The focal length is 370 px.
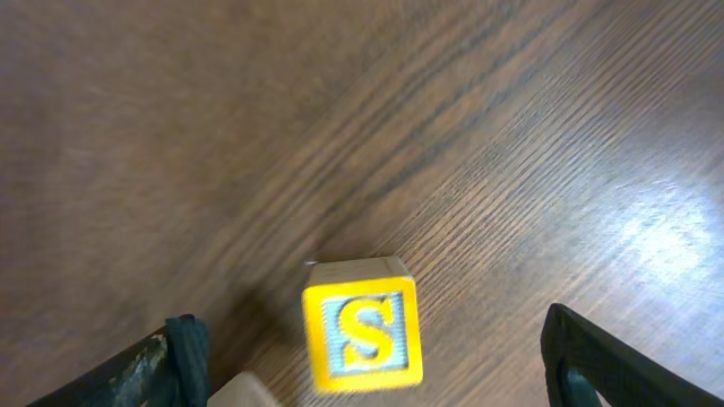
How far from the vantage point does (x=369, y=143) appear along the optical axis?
0.423ft

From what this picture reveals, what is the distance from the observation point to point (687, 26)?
0.13 metres

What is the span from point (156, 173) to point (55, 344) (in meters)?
0.07

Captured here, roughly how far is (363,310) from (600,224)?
95 millimetres

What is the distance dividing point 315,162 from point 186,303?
0.07 m

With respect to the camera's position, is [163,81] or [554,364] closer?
[554,364]

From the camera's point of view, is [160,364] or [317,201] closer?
[160,364]

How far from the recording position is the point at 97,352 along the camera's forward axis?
12.9cm

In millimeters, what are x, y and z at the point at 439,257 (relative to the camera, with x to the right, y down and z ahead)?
(27, 19, 131)

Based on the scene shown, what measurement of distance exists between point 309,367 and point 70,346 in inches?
3.34

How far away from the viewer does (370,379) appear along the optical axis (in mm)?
101

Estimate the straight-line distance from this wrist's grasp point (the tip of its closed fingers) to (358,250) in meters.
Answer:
0.04

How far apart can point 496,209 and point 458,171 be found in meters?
0.02

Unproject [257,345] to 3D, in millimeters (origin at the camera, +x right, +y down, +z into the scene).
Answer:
(-38, 50, 131)

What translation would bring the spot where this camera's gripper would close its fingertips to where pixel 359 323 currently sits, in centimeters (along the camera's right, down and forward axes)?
(0.0, -0.1, 0.4)

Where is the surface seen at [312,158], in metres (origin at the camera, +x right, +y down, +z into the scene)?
(-0.017, -0.016, 0.129)

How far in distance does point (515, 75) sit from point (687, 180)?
0.07 metres

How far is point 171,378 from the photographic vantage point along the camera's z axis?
8.0cm

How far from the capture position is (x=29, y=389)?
12.9 cm

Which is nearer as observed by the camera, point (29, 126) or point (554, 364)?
point (554, 364)

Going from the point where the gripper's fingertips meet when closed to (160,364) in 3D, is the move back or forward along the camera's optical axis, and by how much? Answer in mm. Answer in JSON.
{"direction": "back", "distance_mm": 21}

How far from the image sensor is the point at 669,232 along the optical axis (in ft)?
0.44

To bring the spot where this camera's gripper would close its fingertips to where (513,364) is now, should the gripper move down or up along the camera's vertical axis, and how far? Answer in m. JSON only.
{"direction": "down", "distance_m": 0.025}

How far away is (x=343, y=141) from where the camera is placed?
129 mm

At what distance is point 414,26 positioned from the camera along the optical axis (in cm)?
12.8
